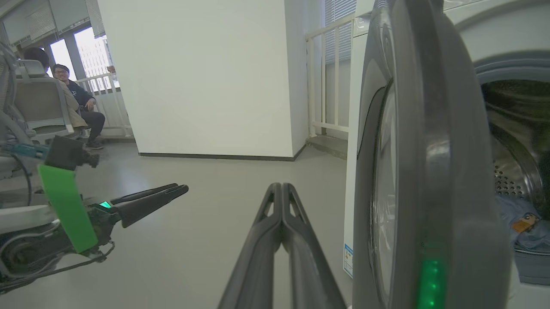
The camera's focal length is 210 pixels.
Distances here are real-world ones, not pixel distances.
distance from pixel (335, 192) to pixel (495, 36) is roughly 98 cm
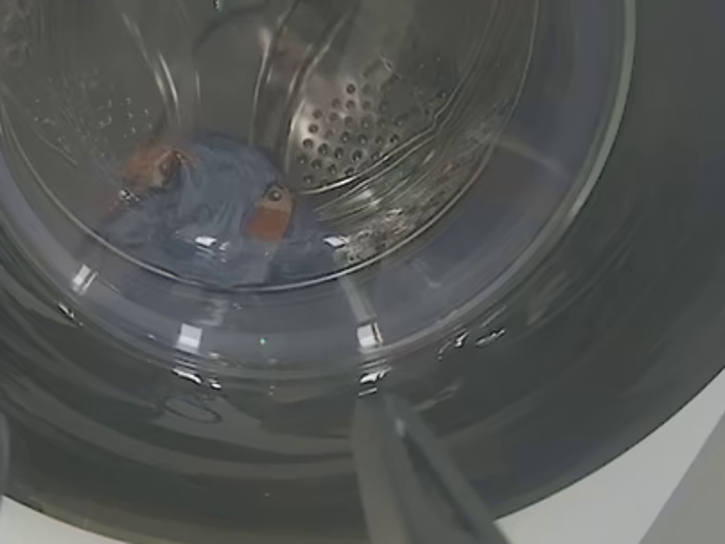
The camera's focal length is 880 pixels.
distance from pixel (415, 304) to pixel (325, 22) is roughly 15 cm
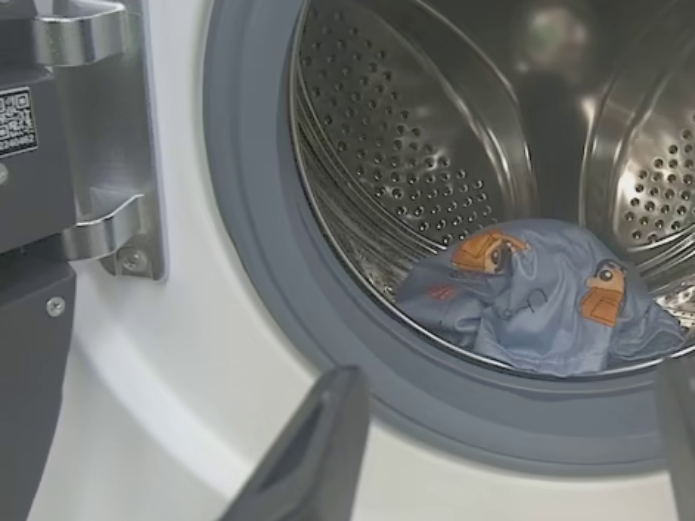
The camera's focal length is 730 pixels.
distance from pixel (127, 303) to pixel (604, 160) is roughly 43 cm
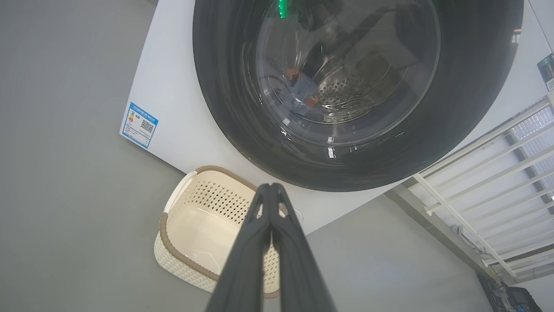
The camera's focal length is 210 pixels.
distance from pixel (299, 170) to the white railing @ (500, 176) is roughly 162 cm
